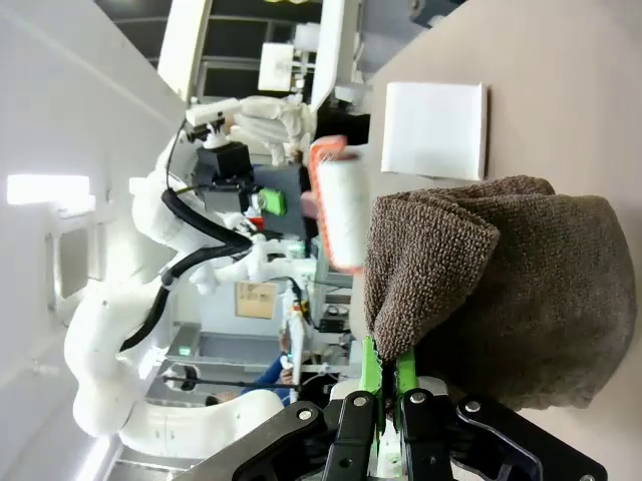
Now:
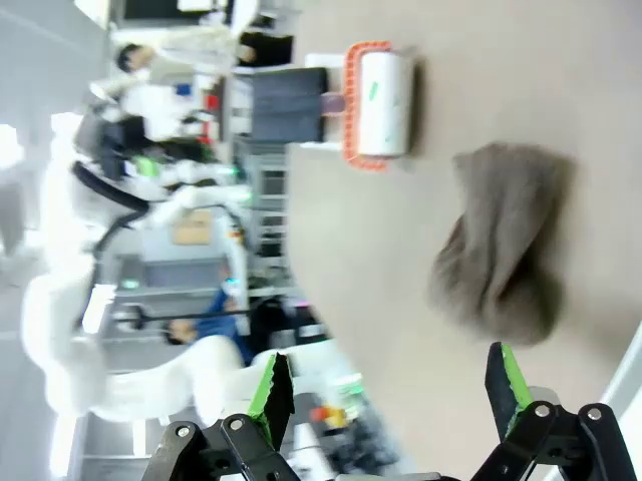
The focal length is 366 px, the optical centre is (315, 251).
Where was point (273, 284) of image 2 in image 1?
[328, 361]
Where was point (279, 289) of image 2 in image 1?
[333, 366]
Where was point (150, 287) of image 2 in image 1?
[204, 356]
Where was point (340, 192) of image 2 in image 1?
hidden
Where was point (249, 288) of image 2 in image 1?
[303, 363]
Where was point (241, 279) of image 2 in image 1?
[296, 354]
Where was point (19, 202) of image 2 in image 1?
[84, 248]
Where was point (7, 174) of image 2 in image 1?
[75, 218]
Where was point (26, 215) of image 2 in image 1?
[91, 265]
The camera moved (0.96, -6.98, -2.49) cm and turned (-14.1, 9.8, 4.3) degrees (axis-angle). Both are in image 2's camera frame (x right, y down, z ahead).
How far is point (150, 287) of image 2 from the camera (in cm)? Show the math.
In image 1: (204, 356)
Lens distortion: too large to triangulate
Estimated depth ~ 492.5 cm
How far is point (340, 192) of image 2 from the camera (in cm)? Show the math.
In image 1: hidden, so can't triangulate
Estimated depth ~ 54.4 cm
